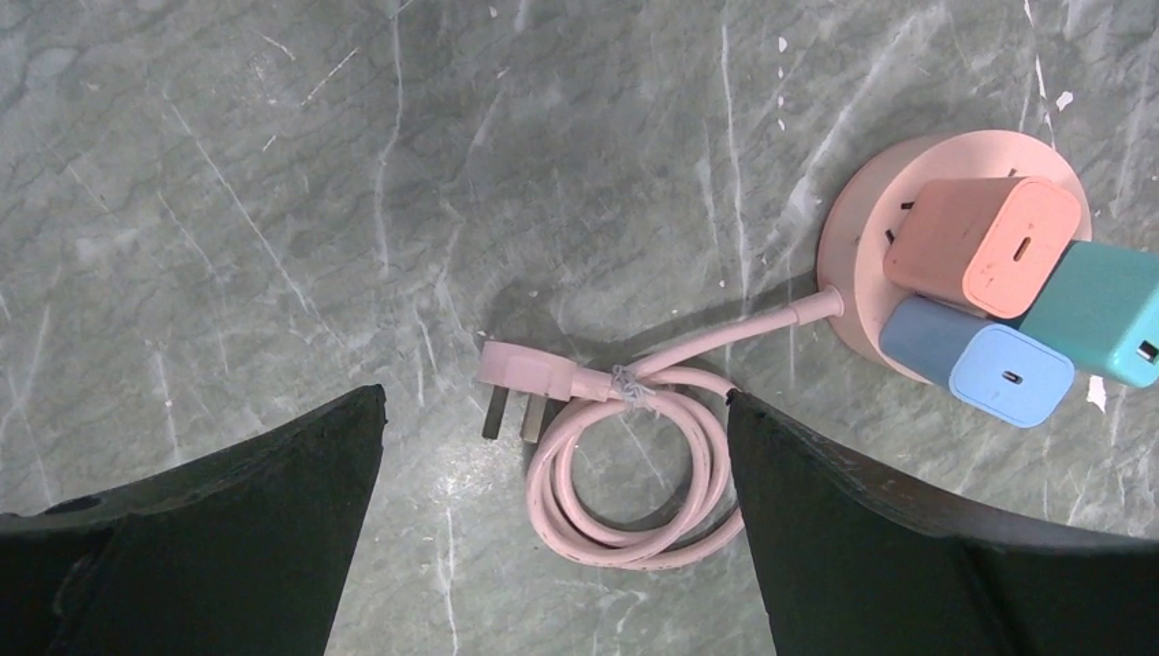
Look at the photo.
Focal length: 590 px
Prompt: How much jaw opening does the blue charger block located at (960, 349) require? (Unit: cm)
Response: Roughly 2.7 centimetres.

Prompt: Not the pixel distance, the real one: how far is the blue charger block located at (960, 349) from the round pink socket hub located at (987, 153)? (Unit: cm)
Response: About 8.2 centimetres.

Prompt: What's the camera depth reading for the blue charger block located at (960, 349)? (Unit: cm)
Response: It's roughly 19.1 centimetres from the lens.

